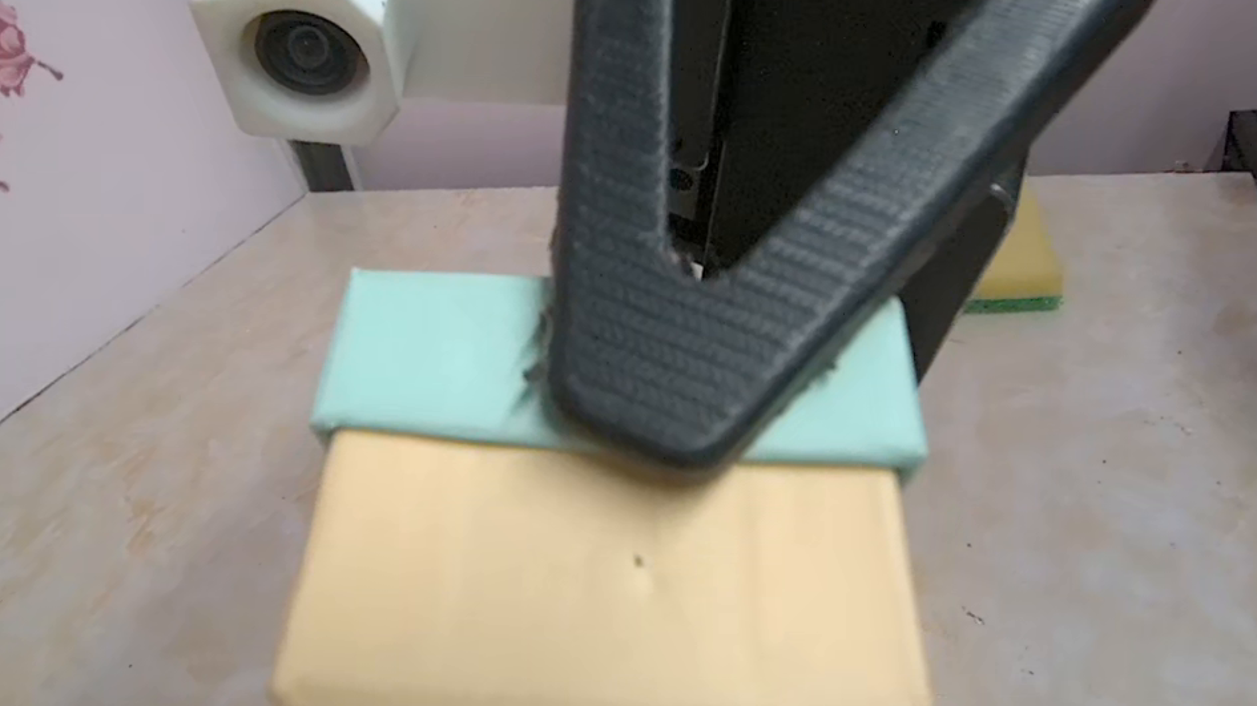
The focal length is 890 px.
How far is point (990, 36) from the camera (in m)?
0.081
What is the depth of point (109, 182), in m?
0.686
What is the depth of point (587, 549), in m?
0.070
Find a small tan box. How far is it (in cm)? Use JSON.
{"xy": [600, 672], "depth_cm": 6.5}
